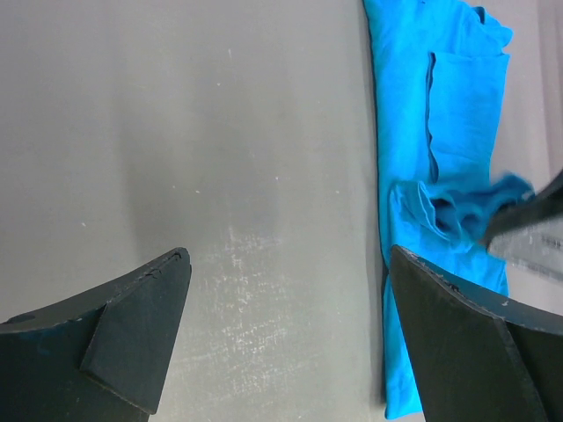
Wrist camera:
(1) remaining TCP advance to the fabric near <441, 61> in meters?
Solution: The remaining forward travel before the fingers are even with the fabric is 0.215m.
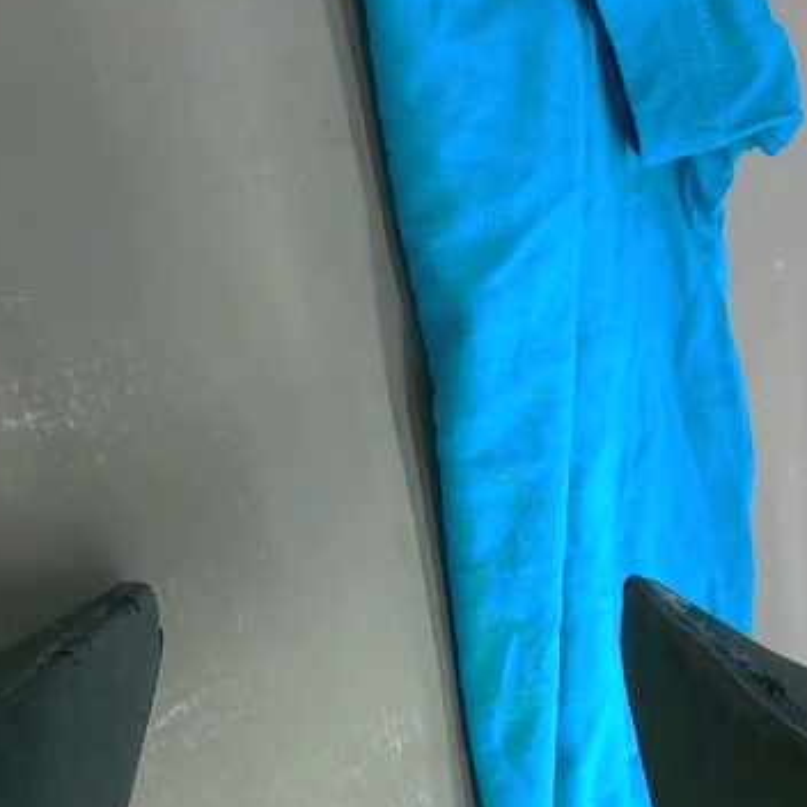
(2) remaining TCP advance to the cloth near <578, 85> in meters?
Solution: The remaining forward travel before the fingers are even with the cloth near <578, 85> is 0.111m.
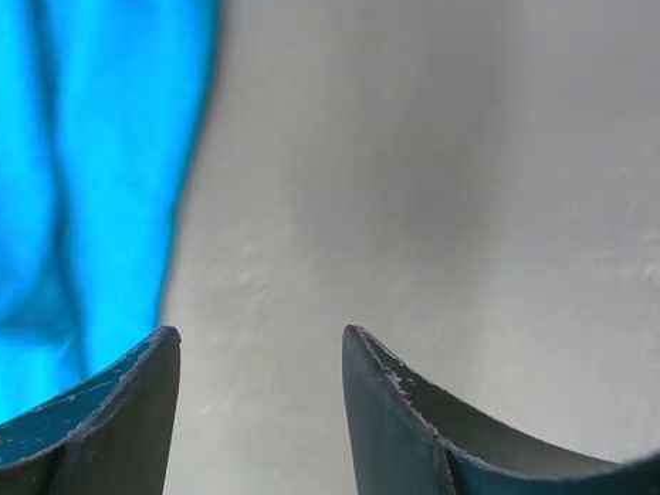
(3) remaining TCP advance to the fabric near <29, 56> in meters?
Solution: The remaining forward travel before the fingers are even with the fabric is 0.102m.
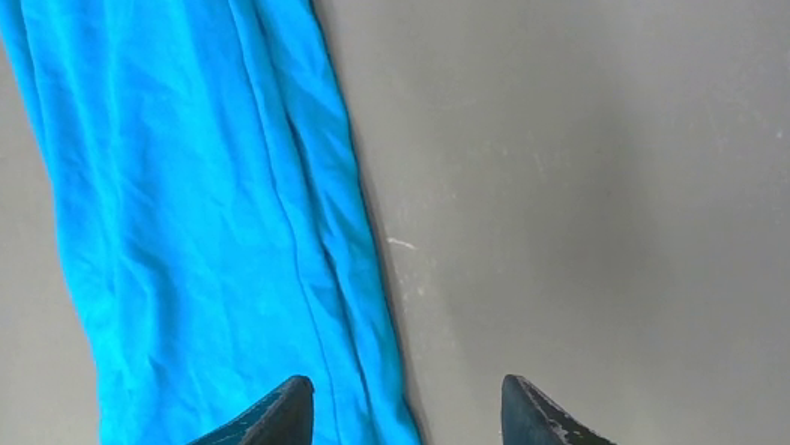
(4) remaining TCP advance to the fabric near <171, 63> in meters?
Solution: The remaining forward travel before the fingers are even with the fabric is 0.129m.
